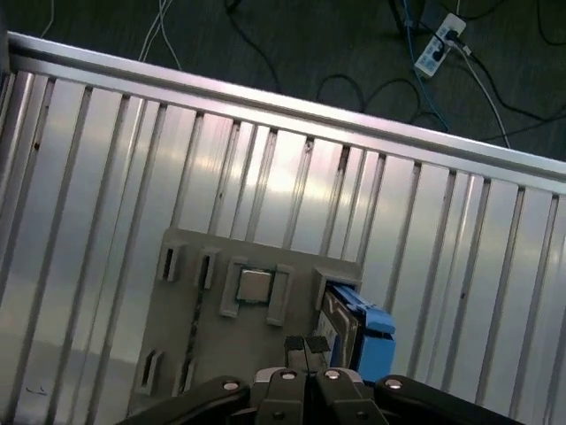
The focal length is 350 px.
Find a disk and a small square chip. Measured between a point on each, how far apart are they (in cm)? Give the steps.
Disk: pixel (340, 323), depth: about 25.1 cm
Small square chip: pixel (255, 285), depth: about 35.2 cm
Gap across the image: about 6.9 cm
Depth gap = 35.2 - 25.1 = 10.1 cm
Distance = sqrt(gap across the image^2 + depth gap^2) = sqrt(6.9^2 + 10.1^2) = 12.2 cm
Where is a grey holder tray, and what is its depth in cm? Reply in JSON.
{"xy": [178, 355], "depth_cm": 35.5}
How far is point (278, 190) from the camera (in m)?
0.37
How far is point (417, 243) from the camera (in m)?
0.38
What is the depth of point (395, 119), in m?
1.23
